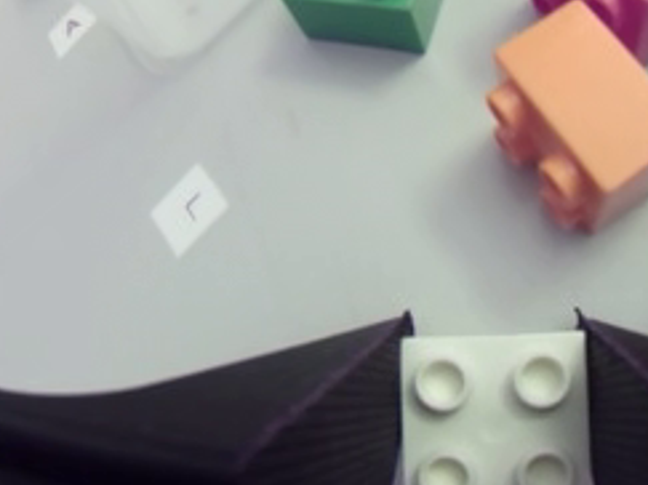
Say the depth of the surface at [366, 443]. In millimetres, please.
81 millimetres
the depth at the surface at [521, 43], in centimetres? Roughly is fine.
9 centimetres
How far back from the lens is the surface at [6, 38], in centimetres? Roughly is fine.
19 centimetres
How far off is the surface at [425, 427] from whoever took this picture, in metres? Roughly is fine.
0.10 metres
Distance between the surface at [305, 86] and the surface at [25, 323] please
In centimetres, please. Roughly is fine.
10 centimetres
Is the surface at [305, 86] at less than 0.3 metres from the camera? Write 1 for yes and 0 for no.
1
